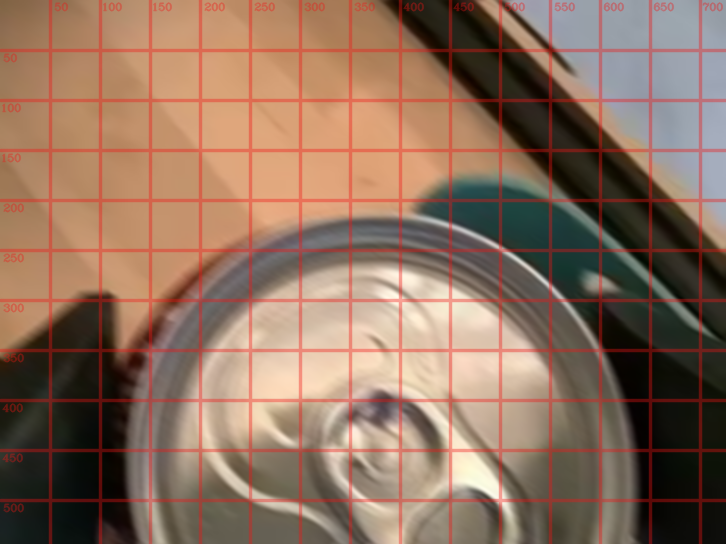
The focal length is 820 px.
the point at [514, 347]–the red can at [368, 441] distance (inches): 0.8
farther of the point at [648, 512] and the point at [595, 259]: point at [595, 259]
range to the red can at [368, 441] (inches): 3.4
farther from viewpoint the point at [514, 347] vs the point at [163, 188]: point at [163, 188]
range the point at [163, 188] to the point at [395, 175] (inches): 3.6
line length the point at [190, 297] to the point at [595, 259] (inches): 6.9
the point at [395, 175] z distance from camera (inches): 12.7
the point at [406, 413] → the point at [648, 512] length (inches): 1.3
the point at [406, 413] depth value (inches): 3.5
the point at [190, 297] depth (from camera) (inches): 3.5
